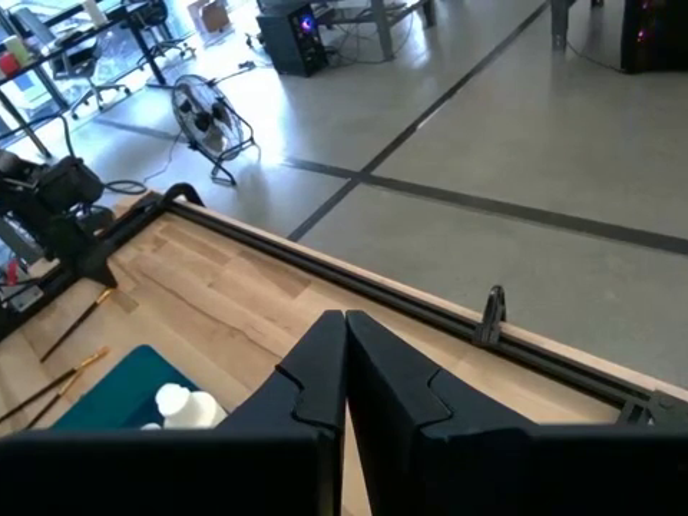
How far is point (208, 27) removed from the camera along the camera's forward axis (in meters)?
4.984

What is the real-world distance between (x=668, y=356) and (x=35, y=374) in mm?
1520

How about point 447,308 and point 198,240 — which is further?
point 198,240

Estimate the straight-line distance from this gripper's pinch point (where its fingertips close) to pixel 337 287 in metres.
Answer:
0.538

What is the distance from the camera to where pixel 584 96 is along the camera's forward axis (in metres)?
2.377

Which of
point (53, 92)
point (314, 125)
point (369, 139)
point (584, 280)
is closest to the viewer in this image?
point (584, 280)

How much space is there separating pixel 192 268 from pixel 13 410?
0.333 m

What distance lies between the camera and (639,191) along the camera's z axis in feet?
5.968

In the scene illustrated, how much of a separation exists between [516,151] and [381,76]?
1386 millimetres

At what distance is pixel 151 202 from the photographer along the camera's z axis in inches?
37.45

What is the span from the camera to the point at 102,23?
3.851 meters

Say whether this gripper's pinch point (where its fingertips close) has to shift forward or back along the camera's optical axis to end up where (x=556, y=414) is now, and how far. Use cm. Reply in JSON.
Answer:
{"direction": "forward", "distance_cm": 33.7}

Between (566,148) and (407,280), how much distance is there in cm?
98.7

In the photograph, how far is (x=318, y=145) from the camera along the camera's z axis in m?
2.773

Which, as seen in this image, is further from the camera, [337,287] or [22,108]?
[22,108]

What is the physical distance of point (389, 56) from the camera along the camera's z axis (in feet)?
11.188

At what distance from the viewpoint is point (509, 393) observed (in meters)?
0.474

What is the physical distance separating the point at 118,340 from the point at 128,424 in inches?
7.05

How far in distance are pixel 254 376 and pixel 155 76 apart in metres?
4.889

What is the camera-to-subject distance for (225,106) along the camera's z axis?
279.5cm

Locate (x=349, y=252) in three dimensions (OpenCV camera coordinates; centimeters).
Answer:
(1.7, -2.2, 199.9)

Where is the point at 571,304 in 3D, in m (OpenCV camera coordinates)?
(0.719, 0.148, 1.537)

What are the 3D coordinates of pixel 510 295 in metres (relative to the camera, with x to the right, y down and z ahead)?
(0.560, 0.128, 1.621)

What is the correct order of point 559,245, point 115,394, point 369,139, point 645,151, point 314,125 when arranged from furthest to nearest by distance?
point 314,125 > point 369,139 > point 645,151 > point 559,245 > point 115,394

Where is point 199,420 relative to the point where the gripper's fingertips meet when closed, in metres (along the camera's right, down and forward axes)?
(-0.120, 0.115, 0.263)

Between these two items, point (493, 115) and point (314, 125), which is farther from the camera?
point (314, 125)

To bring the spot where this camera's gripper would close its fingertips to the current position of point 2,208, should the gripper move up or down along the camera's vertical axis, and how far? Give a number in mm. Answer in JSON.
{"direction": "up", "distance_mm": 92}
